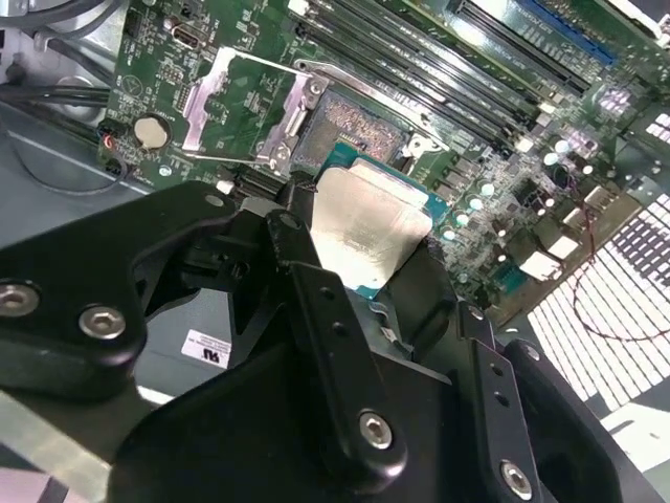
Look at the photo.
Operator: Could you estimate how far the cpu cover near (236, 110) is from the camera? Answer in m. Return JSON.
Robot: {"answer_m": 0.253}
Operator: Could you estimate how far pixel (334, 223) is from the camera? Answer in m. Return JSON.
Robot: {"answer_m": 0.144}
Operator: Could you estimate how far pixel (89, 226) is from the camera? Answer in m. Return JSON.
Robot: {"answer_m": 0.075}
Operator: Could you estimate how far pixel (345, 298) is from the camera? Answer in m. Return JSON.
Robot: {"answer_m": 0.088}
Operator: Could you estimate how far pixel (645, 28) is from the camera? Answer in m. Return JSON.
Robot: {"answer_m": 0.168}
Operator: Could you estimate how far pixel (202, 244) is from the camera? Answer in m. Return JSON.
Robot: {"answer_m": 0.098}
